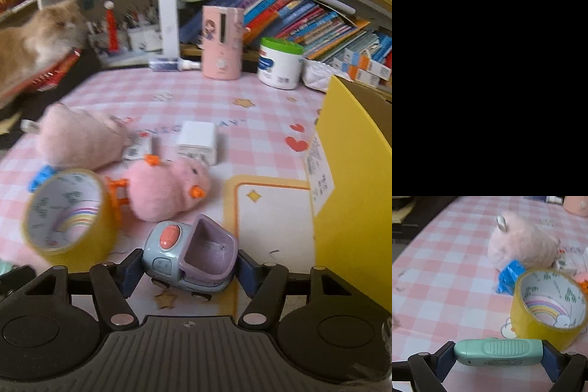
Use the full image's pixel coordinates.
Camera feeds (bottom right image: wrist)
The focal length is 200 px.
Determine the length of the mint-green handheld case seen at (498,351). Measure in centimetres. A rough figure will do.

6 cm

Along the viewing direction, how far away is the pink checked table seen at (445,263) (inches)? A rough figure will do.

11 in

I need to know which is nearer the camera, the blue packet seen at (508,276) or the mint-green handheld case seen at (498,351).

The mint-green handheld case

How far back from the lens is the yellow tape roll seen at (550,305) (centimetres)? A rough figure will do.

24 cm

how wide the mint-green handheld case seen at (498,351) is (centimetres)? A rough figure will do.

2 cm

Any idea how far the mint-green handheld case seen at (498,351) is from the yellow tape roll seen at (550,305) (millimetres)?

133 mm

